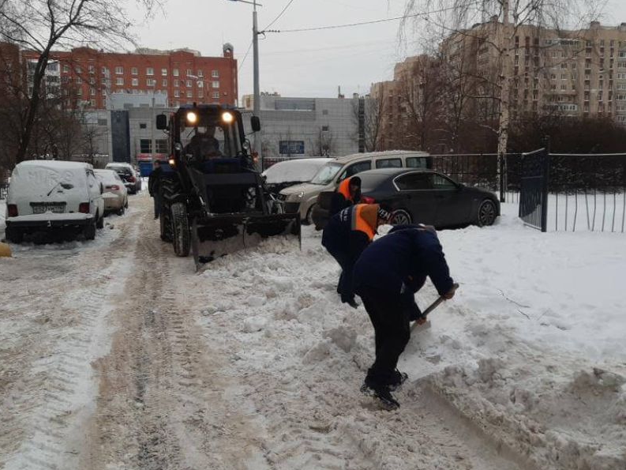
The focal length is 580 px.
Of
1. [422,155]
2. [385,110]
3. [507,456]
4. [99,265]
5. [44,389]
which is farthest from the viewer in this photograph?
[385,110]

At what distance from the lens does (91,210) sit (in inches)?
491

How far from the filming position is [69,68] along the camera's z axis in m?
21.5

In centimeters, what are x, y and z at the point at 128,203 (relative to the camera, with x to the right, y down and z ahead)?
(-789, -135, 2465)

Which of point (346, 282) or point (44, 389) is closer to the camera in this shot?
point (44, 389)

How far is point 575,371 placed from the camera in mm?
4063

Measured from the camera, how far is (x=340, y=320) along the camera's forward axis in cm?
609

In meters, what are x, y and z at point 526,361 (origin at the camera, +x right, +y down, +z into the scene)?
(1.66, 0.98, 4.47)

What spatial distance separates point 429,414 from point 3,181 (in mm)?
26062

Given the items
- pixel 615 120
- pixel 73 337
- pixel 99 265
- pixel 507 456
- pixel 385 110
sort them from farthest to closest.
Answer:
pixel 385 110 > pixel 615 120 > pixel 99 265 > pixel 73 337 > pixel 507 456

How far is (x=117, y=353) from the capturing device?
5.46 metres

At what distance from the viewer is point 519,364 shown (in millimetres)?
4375

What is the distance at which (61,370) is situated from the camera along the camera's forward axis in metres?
5.01

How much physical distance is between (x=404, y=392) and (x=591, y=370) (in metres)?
1.35

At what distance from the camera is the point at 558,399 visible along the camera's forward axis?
3770 millimetres

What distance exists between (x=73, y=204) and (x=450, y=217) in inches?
315

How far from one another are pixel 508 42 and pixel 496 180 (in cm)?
508

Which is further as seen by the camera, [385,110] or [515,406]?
[385,110]

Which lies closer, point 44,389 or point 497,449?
point 497,449

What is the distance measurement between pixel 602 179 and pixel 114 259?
10871 mm

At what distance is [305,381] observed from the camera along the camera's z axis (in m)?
4.73

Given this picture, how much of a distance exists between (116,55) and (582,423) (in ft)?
70.7

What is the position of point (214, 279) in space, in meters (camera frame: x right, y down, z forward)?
(-1.49, 0.67, 8.69)
